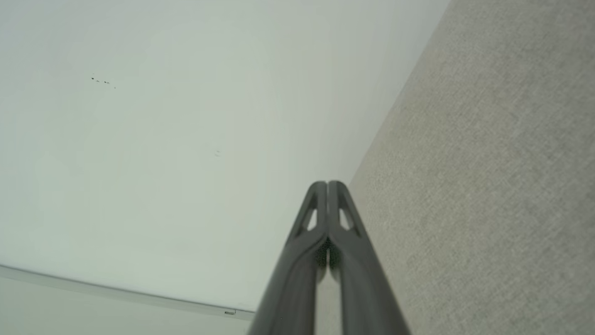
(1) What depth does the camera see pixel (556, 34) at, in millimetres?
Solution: I'd say 174 mm.
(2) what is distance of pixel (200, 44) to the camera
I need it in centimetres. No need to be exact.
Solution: That's 59 cm.
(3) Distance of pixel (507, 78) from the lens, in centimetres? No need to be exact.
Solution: Close to 20 cm.
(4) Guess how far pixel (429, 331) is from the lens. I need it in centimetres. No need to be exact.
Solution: Around 21 cm.
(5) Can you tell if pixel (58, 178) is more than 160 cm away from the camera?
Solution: No
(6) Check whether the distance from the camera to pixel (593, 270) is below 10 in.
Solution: Yes
